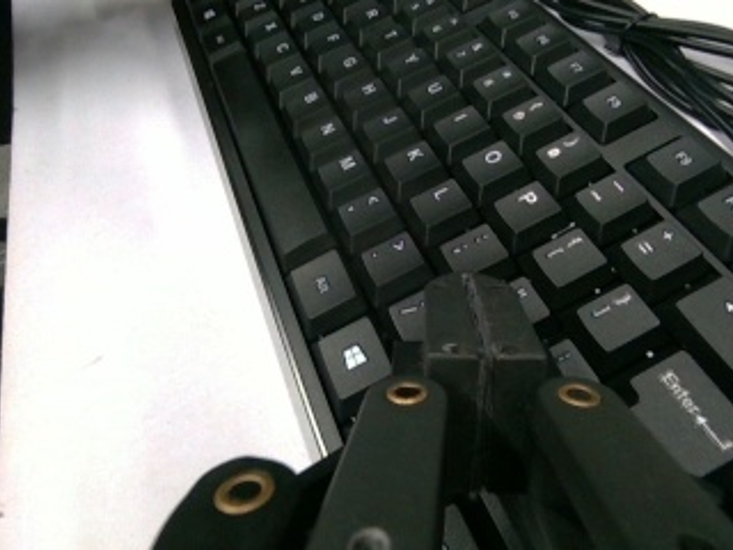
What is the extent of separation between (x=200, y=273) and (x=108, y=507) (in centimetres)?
7.2

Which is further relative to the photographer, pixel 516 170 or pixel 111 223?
pixel 111 223

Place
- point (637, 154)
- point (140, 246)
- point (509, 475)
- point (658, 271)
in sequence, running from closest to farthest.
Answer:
point (509, 475)
point (658, 271)
point (637, 154)
point (140, 246)

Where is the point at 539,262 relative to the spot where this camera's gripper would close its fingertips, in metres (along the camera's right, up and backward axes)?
(0.023, 0.010, -0.008)

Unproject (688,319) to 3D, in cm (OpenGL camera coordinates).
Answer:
(7.0, -1.0, -10.2)

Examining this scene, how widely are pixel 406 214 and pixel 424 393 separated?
84mm

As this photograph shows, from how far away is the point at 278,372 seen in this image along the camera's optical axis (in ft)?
0.471

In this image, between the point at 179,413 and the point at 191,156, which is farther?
the point at 191,156

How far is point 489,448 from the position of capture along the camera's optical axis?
2.81 inches

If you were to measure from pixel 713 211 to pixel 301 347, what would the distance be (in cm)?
10.7

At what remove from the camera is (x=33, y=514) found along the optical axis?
14.2 cm

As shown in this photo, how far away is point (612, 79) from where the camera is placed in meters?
0.148

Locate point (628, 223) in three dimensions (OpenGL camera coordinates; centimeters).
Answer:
(6.6, 1.3, -12.0)

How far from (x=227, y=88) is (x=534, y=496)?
0.601ft

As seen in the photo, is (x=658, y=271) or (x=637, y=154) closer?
(x=658, y=271)

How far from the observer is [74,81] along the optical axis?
10.27 inches

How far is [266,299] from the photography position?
158mm

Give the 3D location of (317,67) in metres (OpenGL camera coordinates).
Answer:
(-0.018, 0.079, -0.192)

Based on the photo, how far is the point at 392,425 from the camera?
6.1 centimetres

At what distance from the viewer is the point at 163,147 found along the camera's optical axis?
0.704 feet

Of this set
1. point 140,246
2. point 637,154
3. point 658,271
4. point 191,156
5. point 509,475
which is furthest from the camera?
point 191,156

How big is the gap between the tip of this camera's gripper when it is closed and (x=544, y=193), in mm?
44

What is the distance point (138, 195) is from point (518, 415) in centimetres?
17.9

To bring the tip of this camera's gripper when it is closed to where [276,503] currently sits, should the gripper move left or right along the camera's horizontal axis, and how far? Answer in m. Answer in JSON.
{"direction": "left", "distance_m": 0.030}

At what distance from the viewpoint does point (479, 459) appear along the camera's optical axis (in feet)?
0.237

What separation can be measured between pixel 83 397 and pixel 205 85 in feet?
0.412

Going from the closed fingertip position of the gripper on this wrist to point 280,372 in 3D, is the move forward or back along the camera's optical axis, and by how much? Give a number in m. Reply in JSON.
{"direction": "forward", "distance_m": 0.032}
